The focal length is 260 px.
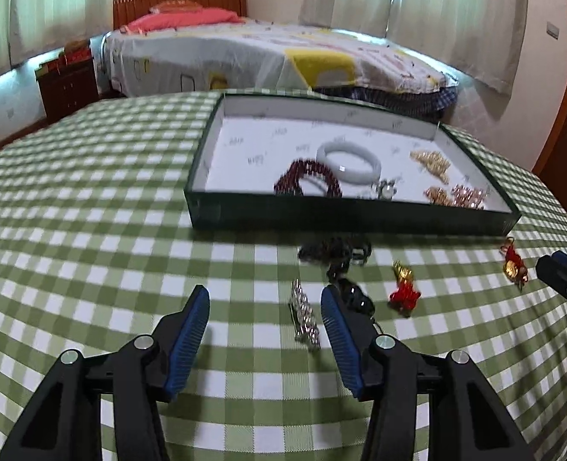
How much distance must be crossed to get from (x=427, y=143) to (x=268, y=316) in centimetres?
35.7

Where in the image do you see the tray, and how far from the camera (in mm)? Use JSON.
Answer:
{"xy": [351, 219], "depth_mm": 185}

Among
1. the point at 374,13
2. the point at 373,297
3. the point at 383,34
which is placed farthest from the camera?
the point at 383,34

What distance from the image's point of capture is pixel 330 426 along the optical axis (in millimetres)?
104

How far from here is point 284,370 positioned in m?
0.124

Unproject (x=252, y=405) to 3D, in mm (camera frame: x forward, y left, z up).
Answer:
(109, 14, -86)

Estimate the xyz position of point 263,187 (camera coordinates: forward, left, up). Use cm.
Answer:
(22.4, 1.7, 3.7)

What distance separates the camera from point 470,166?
28.2 cm

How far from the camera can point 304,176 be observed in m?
0.239

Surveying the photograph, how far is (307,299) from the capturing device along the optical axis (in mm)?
155

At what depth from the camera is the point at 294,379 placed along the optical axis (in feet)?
0.396

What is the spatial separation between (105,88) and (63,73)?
0.507m

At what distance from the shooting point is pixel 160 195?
20.5cm

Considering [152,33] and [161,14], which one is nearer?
[152,33]

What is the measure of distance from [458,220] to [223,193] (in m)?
0.194

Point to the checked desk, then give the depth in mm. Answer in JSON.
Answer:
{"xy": [103, 215], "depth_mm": 181}

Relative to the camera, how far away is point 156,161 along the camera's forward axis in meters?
0.240

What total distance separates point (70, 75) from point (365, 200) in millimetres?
2094

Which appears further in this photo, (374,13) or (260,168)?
(374,13)

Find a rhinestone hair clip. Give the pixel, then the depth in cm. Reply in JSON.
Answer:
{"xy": [304, 318], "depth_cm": 14.6}
